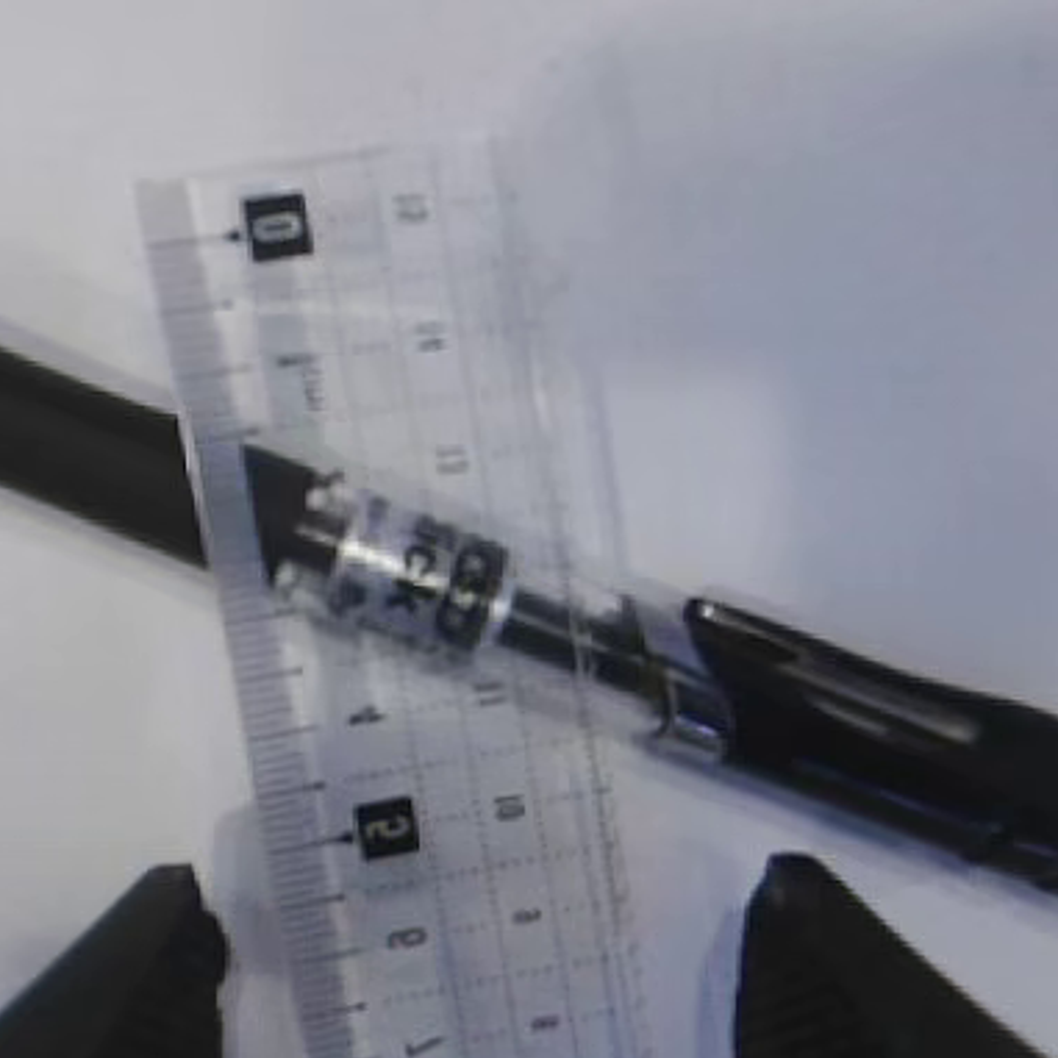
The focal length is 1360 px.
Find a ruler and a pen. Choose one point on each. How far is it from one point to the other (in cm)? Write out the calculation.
Ruler: pixel (354, 334), depth ≈ 11.6 cm
Pen: pixel (1009, 784), depth ≈ 12.7 cm
Difference across the image ≈ 7.2 cm
Depth difference = 12.7 − 11.6 = 1.1 cm
Total distance = √(difference across the image² + depth difference²) = √(7.2² + 1.1²) = 7.3 cm
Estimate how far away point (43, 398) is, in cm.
11.5
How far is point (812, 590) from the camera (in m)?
0.133
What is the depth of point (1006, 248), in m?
0.130
